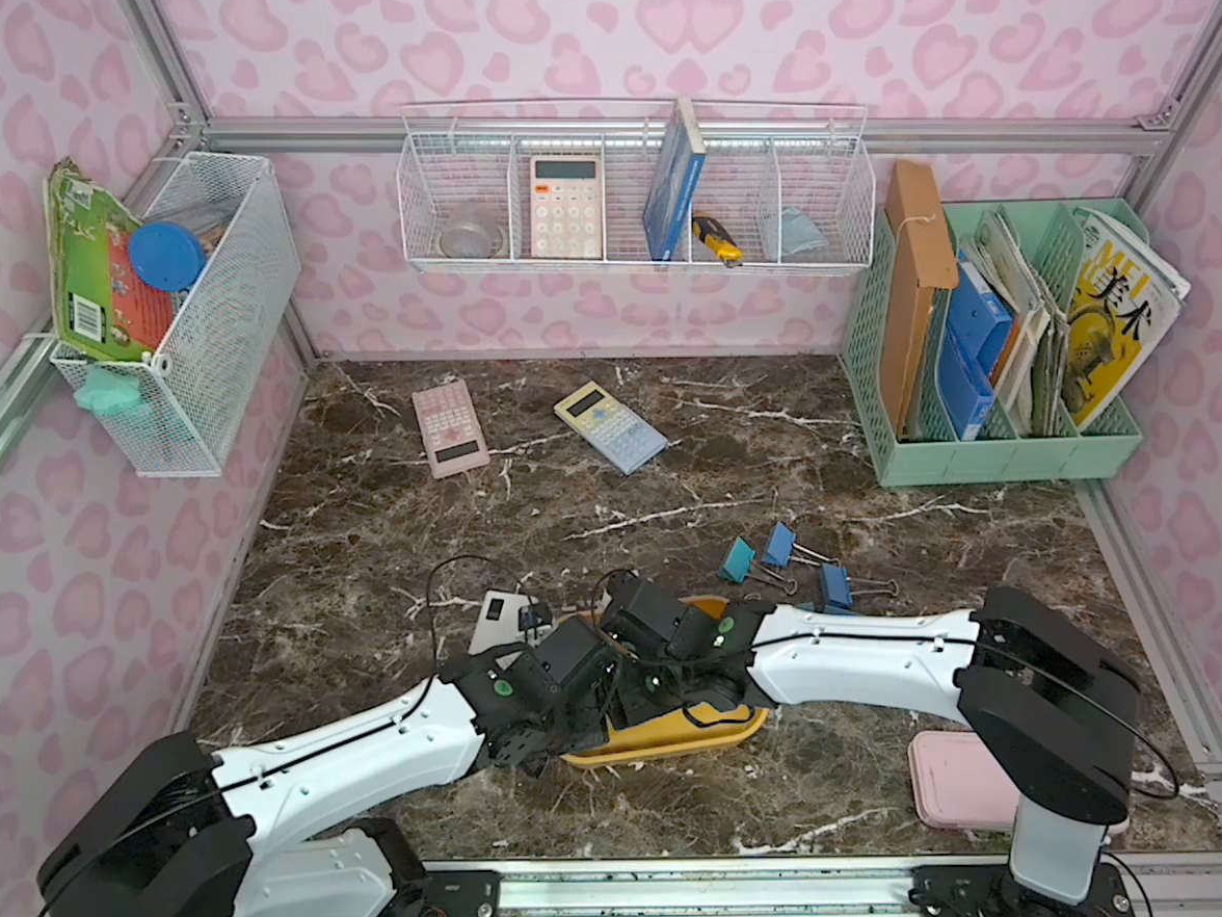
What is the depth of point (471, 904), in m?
0.750
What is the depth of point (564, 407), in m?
1.155
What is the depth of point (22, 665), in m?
0.716
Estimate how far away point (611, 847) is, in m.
0.791
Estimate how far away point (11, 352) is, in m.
0.690
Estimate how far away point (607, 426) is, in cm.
112.5
